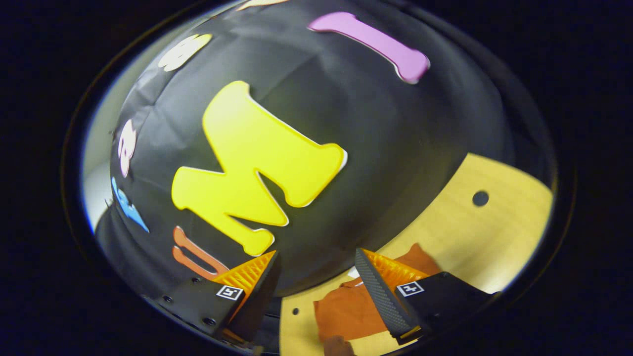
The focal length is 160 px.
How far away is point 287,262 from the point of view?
40.6 centimetres

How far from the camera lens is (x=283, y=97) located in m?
0.250

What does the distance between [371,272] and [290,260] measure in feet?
1.249

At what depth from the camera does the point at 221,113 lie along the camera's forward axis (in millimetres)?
242

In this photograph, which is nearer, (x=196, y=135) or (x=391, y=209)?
(x=196, y=135)

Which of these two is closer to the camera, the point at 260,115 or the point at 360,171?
the point at 260,115

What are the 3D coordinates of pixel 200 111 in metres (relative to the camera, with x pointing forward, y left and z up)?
(0.232, 0.246, 0.168)

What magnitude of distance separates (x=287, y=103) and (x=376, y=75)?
19.4 cm

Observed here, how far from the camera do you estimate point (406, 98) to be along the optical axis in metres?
0.256

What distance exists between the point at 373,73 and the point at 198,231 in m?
0.629

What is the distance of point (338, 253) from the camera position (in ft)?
1.407

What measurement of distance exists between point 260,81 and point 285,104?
0.079 metres

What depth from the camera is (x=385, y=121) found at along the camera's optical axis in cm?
27.5

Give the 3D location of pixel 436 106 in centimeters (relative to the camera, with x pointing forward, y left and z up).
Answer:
(26.6, -29.5, 21.2)

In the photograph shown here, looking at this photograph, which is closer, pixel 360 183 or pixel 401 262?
pixel 360 183

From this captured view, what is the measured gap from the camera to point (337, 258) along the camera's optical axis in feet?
1.451

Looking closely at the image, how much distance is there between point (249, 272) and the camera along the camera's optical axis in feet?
0.311
